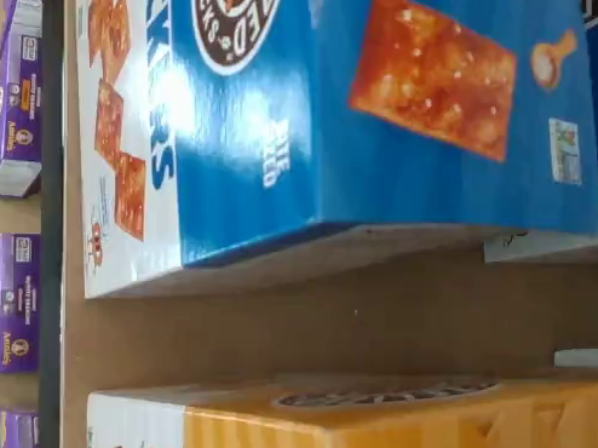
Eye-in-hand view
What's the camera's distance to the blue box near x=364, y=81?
136 millimeters.
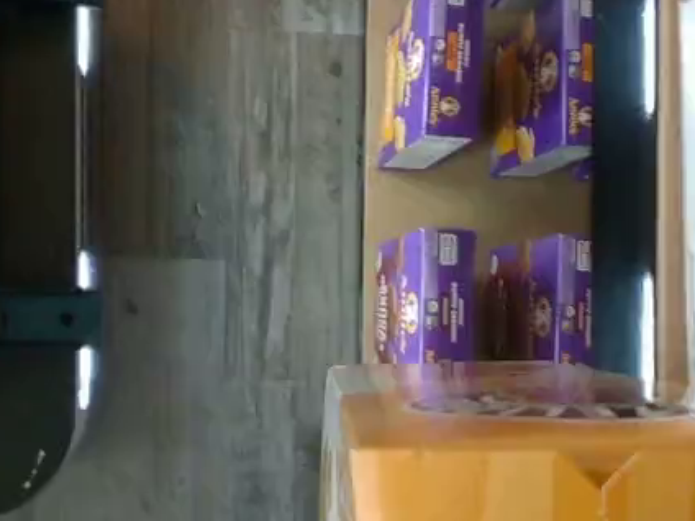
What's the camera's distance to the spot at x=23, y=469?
688 millimeters.
